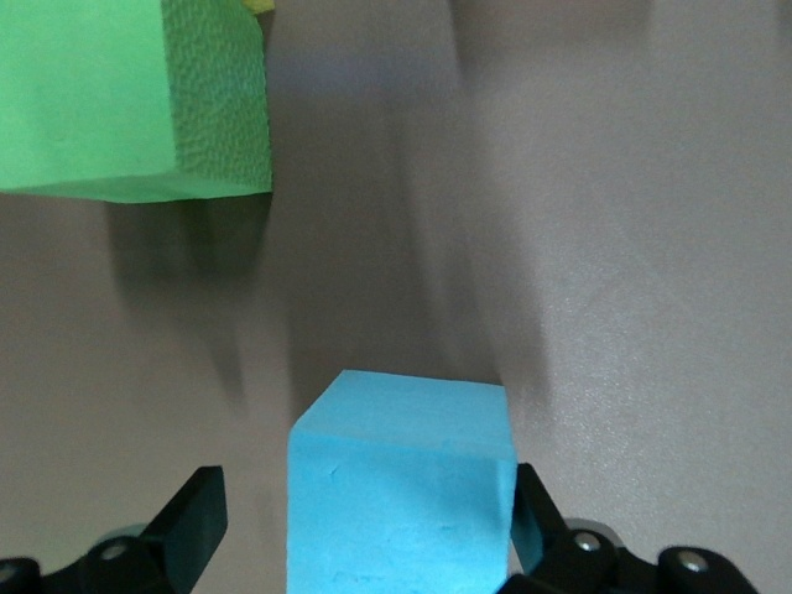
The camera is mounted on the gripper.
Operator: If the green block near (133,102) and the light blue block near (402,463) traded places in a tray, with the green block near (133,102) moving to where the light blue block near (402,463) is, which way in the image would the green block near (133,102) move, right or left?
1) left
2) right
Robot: 2)
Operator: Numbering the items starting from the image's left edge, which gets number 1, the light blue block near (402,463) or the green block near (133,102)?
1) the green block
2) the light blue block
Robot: 1)
